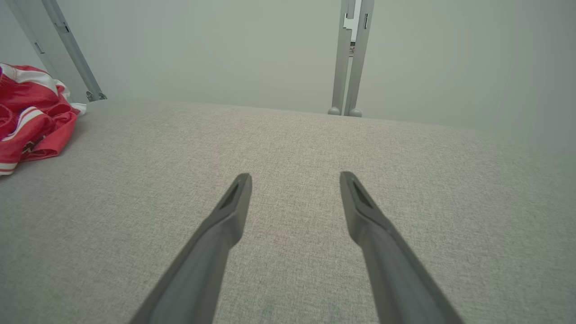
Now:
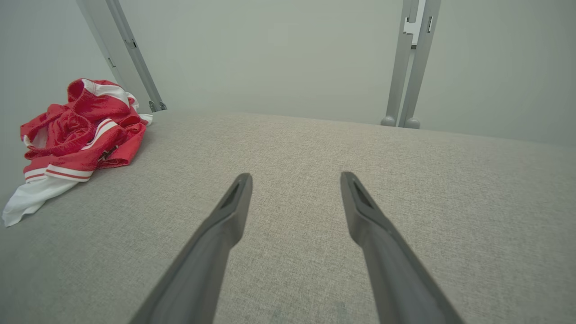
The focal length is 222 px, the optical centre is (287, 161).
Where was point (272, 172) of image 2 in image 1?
[211, 156]
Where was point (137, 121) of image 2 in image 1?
[67, 110]
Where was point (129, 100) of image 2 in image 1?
[58, 87]
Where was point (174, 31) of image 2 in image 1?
[113, 15]
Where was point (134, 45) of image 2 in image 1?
[66, 29]
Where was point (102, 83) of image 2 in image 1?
[25, 68]
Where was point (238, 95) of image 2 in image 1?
[186, 85]
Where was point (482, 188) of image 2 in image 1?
[393, 162]
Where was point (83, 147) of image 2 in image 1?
[4, 138]
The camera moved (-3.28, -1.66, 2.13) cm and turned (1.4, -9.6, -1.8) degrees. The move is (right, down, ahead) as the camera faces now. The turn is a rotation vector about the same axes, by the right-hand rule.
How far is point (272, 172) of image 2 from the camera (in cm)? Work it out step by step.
Same point in image 1: (211, 156)
Lens distortion: small
With the camera's turn undone = (211, 156) rotated by (-1.4, 9.6, 1.8) degrees = (251, 160)
Shift in x = 251 − 272 = -21 px
Pixels from centre = 251 − 287 = -36 px
Depth = (focal length × move right − pixels from centre × move ahead) ÷ shift = (222 × (-3.28) − (-36) × 2.13) ÷ (-21) = (-728.16 − (-76.68)) ÷ (-21) = -651.48 ÷ (-21) = 31.0 cm
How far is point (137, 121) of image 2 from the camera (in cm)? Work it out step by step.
Same point in image 1: (67, 110)
Lens distortion: too large to triangulate
Estimated depth ≈ 40.9 cm
